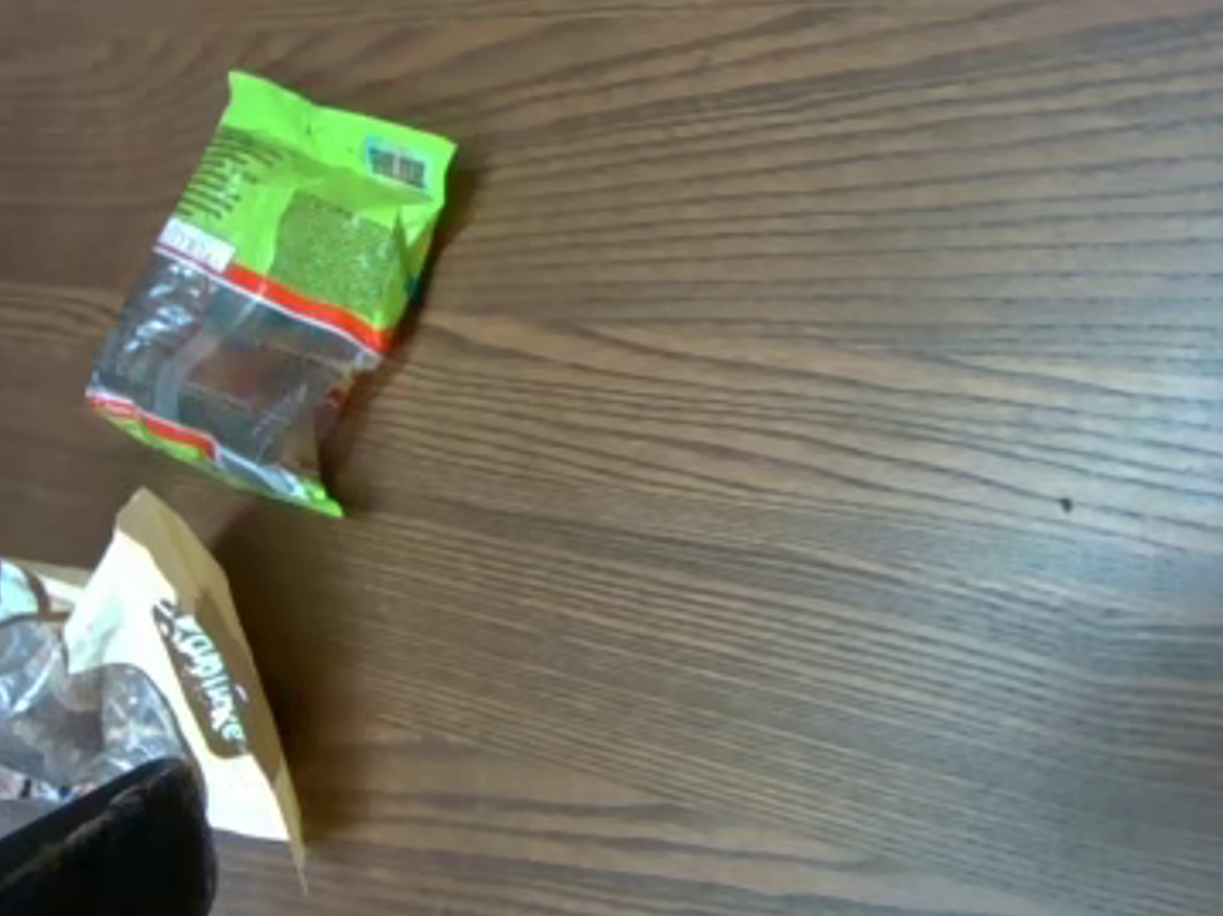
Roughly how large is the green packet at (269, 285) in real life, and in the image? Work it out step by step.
Actual span: about 15.6 cm
Edge pixels: (206, 471), (330, 109)
Apparent span = sqrt((330 - 206)^2 + (471 - 109)^2) = 383 px
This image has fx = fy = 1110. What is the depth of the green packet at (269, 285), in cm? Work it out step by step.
Distance = focal length * actual span / apparent span = 1110 * 15.6 / 383 = 45.2 cm
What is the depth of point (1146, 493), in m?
0.34
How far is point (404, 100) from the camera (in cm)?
46.4
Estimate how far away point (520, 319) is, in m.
0.43
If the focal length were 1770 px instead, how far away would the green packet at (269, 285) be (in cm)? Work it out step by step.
Distance = focal length * actual span / apparent span = 1770 * 15.6 / 383 = 72.1 cm
